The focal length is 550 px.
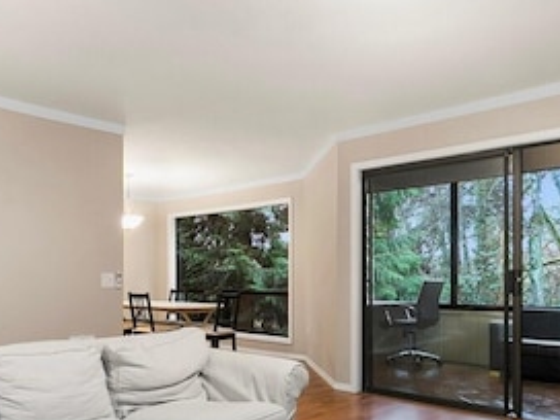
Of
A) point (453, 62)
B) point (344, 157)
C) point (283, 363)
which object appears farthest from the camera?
point (344, 157)

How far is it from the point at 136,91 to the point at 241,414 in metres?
2.53

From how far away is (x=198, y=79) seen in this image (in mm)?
3900

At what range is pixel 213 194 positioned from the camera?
823cm

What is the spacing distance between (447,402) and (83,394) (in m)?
3.36

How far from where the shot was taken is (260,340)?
748 centimetres

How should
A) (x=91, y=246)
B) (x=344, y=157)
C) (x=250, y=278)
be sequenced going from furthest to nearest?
1. (x=250, y=278)
2. (x=344, y=157)
3. (x=91, y=246)

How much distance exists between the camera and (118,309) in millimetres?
4692

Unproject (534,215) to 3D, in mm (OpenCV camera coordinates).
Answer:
(2287, 103, 5531)

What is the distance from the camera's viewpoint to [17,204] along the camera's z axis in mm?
4045

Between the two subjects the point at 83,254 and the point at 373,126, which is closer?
the point at 83,254

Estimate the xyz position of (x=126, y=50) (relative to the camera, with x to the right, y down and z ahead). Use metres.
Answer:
(-0.94, -0.94, 3.36)

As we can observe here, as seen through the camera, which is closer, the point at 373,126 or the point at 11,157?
the point at 11,157

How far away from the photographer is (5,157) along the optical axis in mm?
4020

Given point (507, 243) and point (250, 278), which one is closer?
point (507, 243)

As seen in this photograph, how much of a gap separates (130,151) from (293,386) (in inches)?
149

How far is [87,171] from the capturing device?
4.58 m

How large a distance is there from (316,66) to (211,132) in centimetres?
175

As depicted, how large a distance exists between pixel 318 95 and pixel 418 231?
1584 mm

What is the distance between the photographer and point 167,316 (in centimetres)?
763

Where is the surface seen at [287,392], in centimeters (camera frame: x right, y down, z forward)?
(3, 96, 280)

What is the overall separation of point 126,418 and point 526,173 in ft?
11.7

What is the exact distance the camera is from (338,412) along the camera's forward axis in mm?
4330
